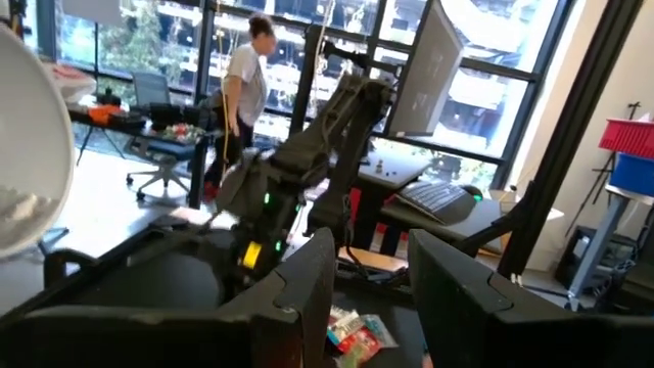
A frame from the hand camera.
Relative to the camera, point (449,86) is deeper than point (533,210) by 72 centimeters.
The distance from the camera to point (224,29) is 309 centimeters.
The camera is separated from point (467,135) by 331 centimeters.
The distance between the lens and point (93,67) is 311 centimeters.
Relative to the camera, point (68,301) sits at a depth of 48 centimeters.
Along the camera's viewing axis, point (478,95) is 319 centimeters out.
